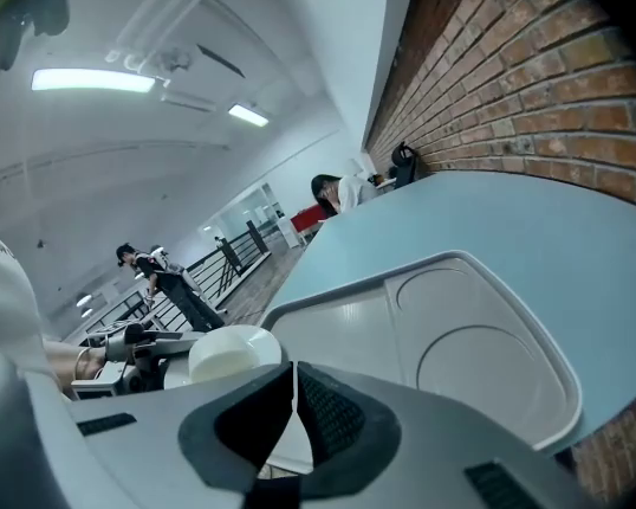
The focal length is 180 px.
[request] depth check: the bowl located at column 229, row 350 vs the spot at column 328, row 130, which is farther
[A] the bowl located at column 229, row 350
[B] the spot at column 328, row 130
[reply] [B]
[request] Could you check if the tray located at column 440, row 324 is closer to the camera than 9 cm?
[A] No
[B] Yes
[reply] [A]
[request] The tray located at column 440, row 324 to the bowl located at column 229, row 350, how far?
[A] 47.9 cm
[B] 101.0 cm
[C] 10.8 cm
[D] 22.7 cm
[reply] [D]
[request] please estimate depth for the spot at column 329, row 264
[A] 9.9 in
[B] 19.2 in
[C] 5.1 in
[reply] [B]
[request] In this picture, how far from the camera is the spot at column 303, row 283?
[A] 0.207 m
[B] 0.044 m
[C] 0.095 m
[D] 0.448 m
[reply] [D]
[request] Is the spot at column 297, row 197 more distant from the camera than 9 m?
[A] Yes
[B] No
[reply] [B]
